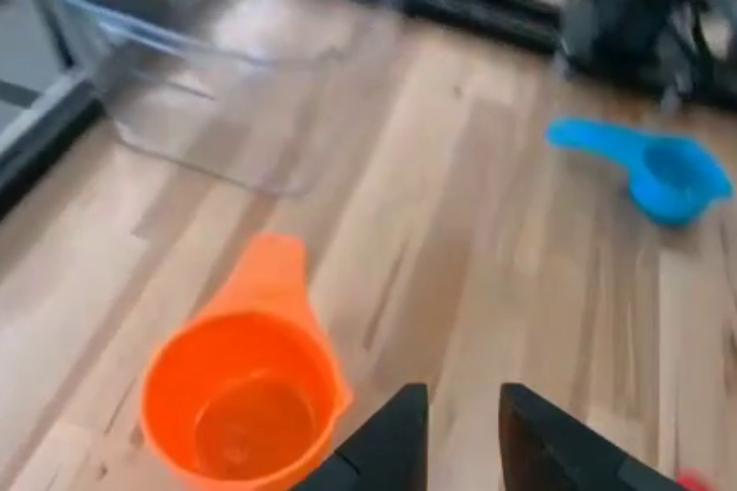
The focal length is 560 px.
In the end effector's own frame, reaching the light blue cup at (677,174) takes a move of 18.4 centimetres to the right, 1.1 centimetres up and 33.5 centimetres forward.
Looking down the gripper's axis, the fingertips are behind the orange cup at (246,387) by 16.4 centimetres.
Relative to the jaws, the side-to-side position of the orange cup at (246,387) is 10.2 centimetres to the left.
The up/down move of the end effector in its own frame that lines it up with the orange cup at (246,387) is 8.1 centimetres down.
